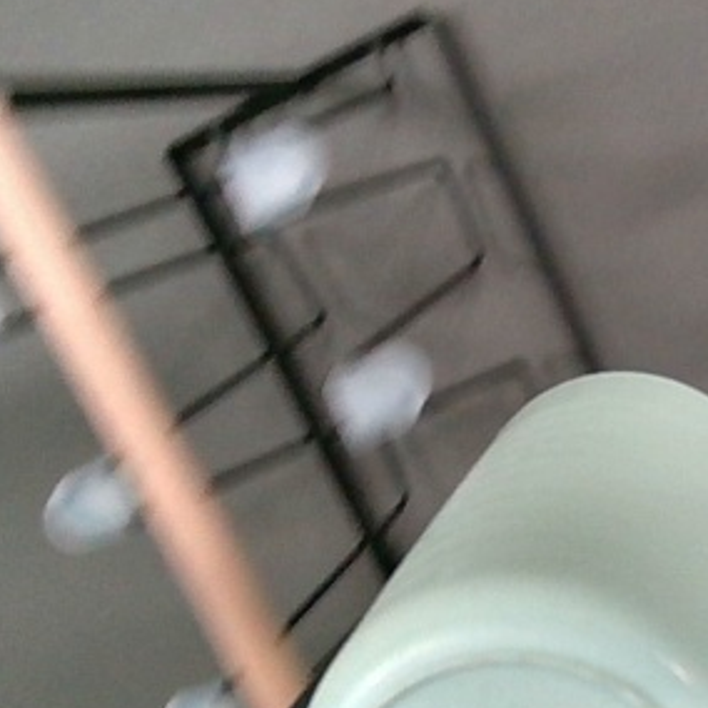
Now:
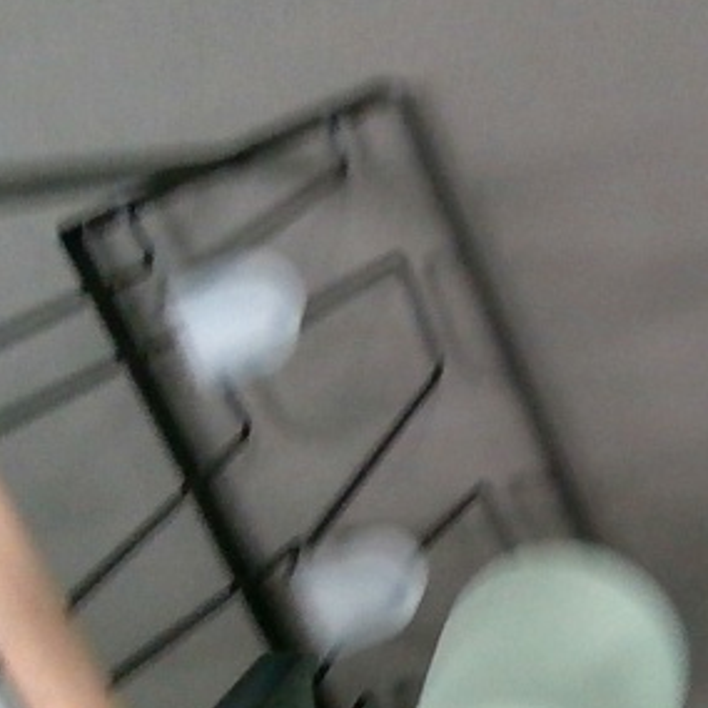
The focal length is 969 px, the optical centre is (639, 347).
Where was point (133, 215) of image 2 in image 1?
[225, 136]
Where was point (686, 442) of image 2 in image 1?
[698, 321]
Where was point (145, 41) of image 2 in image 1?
out of view
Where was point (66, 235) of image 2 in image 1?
[172, 153]
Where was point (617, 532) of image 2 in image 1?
hidden
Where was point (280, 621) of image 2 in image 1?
[355, 485]
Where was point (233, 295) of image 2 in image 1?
[274, 151]
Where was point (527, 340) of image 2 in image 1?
[554, 232]
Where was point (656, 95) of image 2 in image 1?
[659, 8]
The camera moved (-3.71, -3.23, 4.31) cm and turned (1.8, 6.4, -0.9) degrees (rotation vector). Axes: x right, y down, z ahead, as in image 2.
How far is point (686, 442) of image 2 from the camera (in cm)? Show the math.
Same point in image 1: (698, 321)
Lens distortion: small
Corrected for the turn = (698, 321) rotated by (-1.8, -6.4, 0.9) degrees = (590, 352)
Disparity in x = 590 - 686 = -96 px
Pixels from centre = 590 - 639 = -49 px
Depth = (focal length * move right - pixels from centre * move ahead) / disparity = (969 * (-3.71) - (-49) * 4.31) / (-96) = (-3594.99 - (-211.19)) / (-96) = -3383.8 / (-96) = 35.2 cm
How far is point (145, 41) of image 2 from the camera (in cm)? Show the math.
Same point in image 1: out of view, so can't triangulate
Depth: about 32.4 cm
